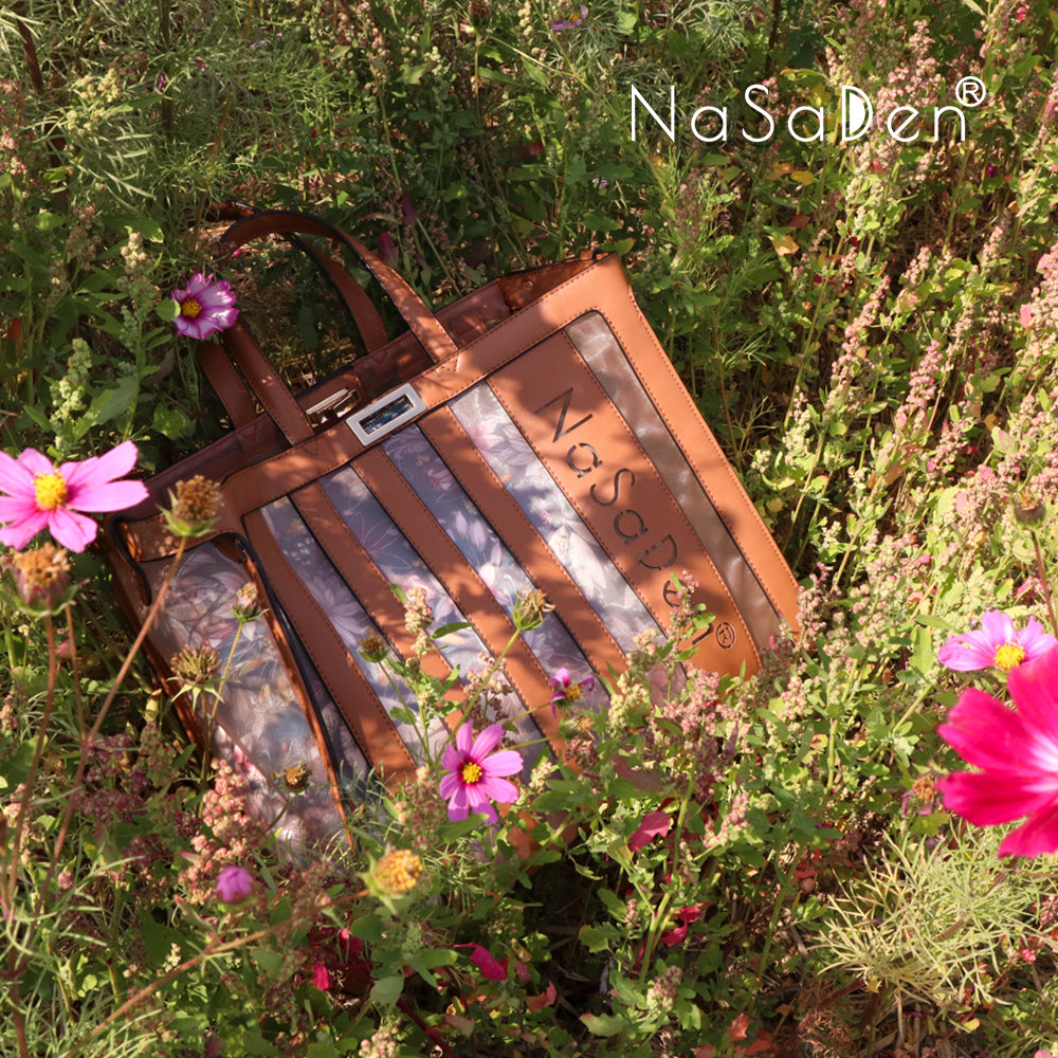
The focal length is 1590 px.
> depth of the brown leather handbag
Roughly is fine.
98 cm.
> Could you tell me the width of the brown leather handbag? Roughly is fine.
36 cm.
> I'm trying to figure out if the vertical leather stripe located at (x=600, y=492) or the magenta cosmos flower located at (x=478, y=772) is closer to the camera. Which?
The magenta cosmos flower.
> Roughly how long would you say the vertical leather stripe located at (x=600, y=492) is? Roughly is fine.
24 cm.
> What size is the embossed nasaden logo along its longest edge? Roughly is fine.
19 cm.
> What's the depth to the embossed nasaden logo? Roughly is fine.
100 cm.
